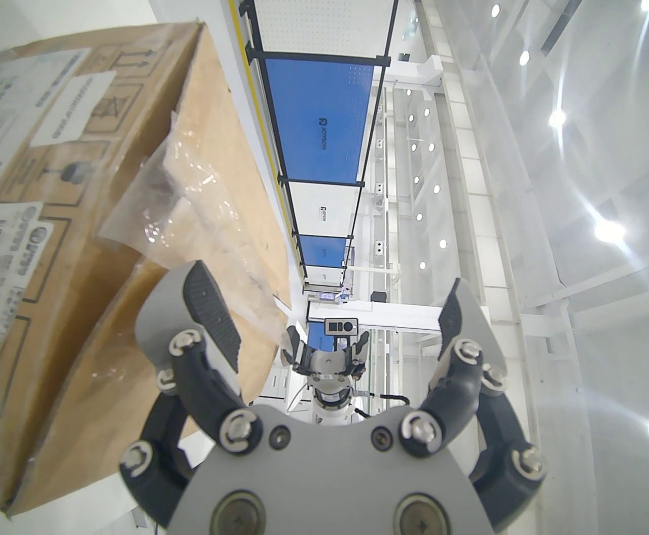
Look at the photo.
Estimate the camera's range to the point at x=408, y=99. (in m) About 7.15 m
camera distance: the point at x=315, y=53 less than the point at x=446, y=378? Return a boolean. False
I want to know how far the point at x=518, y=42 is from the point at x=446, y=378. (in m) About 6.84 m
What is the distance between the camera and the point at x=445, y=324? (in m) About 0.11 m
Report the point-to-point distance between the point at x=493, y=292 and the point at x=445, y=324. (in m) About 5.33 m
